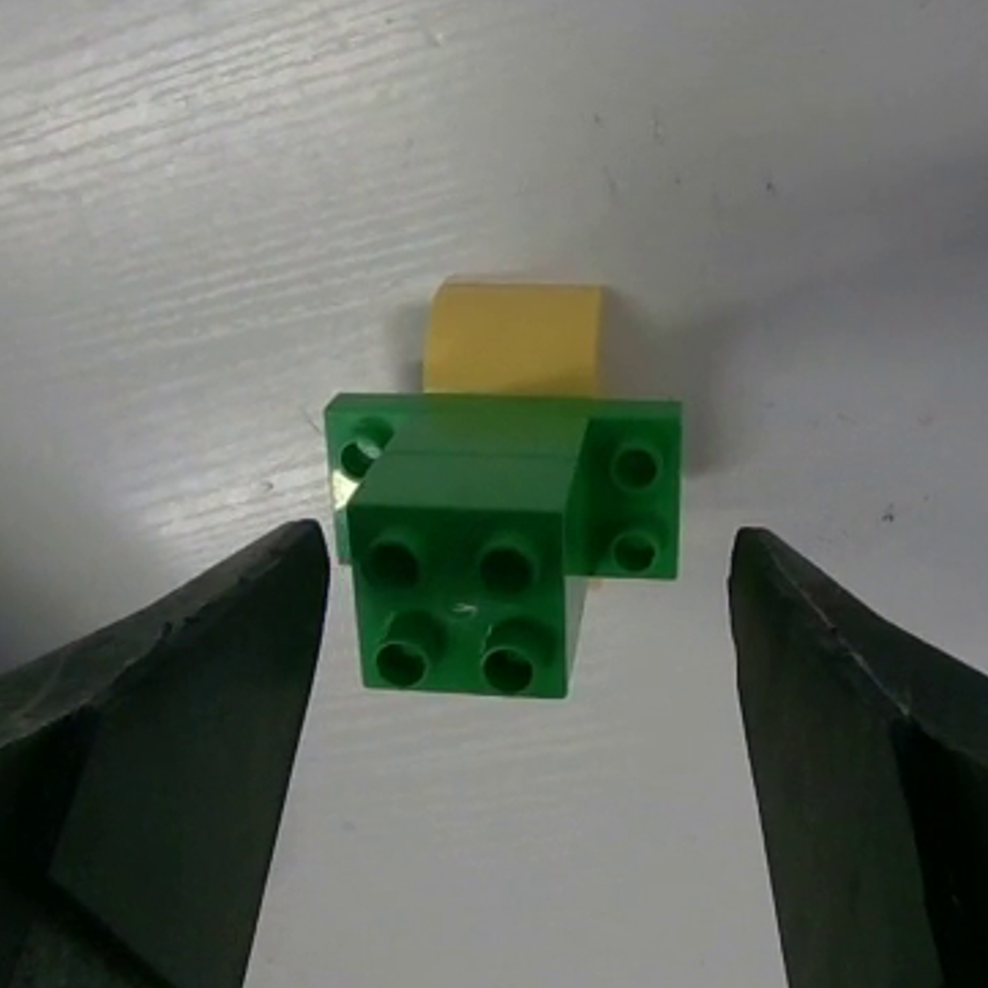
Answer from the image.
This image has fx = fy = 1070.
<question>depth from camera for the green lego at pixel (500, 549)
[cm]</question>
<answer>Maybe 15.4 centimetres.</answer>
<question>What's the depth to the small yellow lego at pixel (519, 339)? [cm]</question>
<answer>Around 20.1 centimetres.</answer>
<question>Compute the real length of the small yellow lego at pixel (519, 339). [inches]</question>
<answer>Maybe 1.3 inches.</answer>
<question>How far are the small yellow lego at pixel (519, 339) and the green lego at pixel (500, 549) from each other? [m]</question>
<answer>Close to 0.058 metres.</answer>
